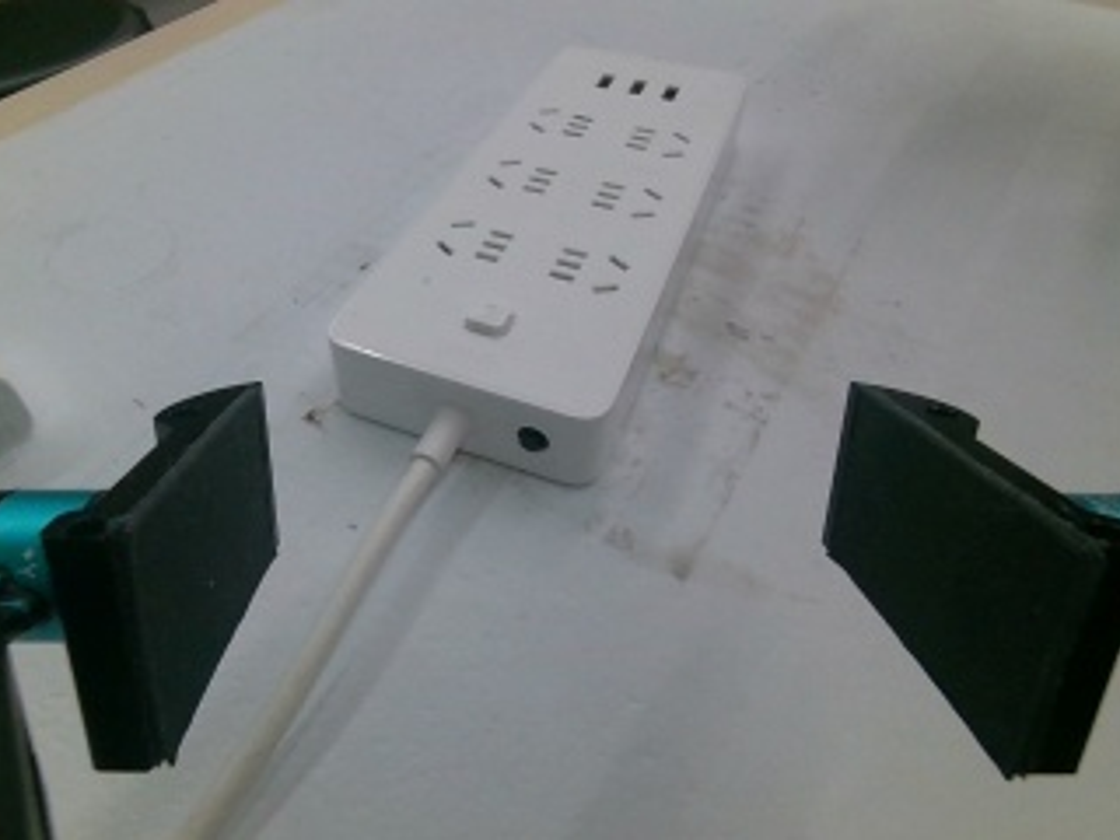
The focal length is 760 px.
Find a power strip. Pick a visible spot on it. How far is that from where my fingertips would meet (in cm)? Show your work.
Where the fingertips would meet: pixel (548, 470), depth ≈ 11.4 cm
Power strip: pixel (502, 323), depth ≈ 22.0 cm
Ahead = object depth - fingertip depth = 22.0 - 11.4 = 10.6 cm
Right of the fingertips ≈ -0.4 cm
Down from the fingertips ≈ -3.5 cm
Total distance = √(ahead² + right² + down²) = √(10.6² + (-0.4)² + (-3.5)²) = 11.2 cm
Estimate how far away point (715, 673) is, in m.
0.182
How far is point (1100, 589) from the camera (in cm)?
6.6
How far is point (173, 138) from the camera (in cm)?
35.6
